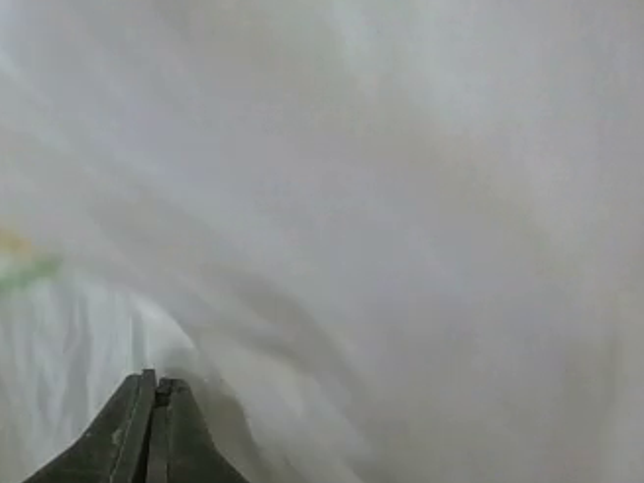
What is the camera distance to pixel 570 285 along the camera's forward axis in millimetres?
166

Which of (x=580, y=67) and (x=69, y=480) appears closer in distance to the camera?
(x=69, y=480)

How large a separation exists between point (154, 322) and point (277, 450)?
0.111ft

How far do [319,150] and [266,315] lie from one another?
0.033 metres

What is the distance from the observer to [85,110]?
0.162 m

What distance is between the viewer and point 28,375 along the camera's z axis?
17.2cm

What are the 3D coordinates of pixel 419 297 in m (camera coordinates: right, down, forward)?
(0.017, 0.011, 0.164)

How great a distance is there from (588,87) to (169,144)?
0.077 metres

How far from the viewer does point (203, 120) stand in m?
0.163

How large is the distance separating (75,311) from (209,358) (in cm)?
3.0

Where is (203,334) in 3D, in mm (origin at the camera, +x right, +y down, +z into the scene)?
(-23, 18, 160)

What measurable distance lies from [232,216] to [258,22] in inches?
1.47

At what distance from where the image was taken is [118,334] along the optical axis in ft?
0.538

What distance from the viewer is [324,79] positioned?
0.164 metres

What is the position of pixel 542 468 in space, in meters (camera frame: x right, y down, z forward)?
(0.041, 0.043, 0.167)

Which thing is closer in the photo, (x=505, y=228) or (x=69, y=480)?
(x=69, y=480)

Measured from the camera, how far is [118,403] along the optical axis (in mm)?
123

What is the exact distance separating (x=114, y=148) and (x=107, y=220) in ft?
0.047

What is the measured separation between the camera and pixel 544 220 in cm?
16.5

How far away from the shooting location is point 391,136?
164mm

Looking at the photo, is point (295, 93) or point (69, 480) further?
point (295, 93)
